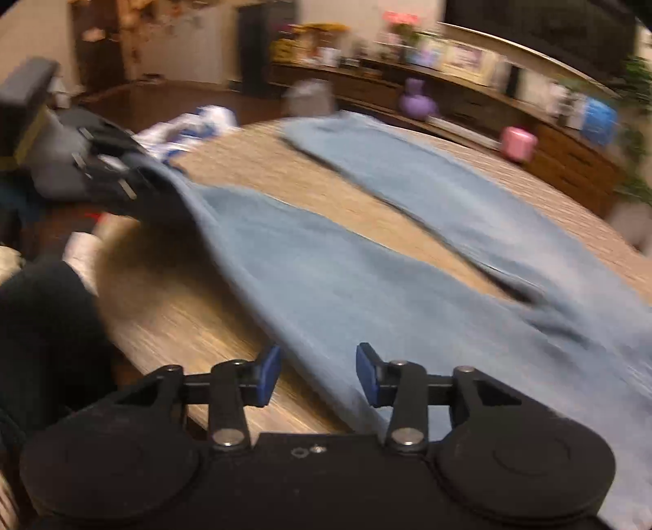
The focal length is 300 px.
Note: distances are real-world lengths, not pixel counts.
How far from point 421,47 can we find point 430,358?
1953mm

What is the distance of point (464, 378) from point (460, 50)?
6.535 ft

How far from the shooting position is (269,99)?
85.56 inches

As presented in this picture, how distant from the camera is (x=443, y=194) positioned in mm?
385

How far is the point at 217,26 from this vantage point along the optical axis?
6.667 feet

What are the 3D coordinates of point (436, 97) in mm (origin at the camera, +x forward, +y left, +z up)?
(1522, -686, 1095)

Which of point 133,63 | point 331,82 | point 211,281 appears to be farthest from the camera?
point 133,63

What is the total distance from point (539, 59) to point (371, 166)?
5.394ft

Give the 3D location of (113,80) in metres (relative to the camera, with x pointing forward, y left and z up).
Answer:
(3.054, 3.215, 3.025)

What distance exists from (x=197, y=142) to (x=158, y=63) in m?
3.736

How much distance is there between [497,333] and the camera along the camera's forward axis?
22.4cm

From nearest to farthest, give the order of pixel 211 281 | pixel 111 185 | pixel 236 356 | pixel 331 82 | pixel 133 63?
1. pixel 111 185
2. pixel 236 356
3. pixel 211 281
4. pixel 331 82
5. pixel 133 63

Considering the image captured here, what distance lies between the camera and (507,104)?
1.104m

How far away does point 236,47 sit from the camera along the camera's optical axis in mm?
2061

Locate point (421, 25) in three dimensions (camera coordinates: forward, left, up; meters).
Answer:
(1.327, -0.612, 1.565)

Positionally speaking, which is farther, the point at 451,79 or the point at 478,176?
the point at 451,79

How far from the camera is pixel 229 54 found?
2.200 meters

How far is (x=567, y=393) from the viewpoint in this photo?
0.186 m

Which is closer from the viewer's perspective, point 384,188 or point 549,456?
point 549,456

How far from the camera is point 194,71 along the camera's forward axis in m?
2.596

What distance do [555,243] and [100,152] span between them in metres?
0.530

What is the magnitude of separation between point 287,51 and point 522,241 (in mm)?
2318

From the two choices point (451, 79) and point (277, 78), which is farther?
point (277, 78)
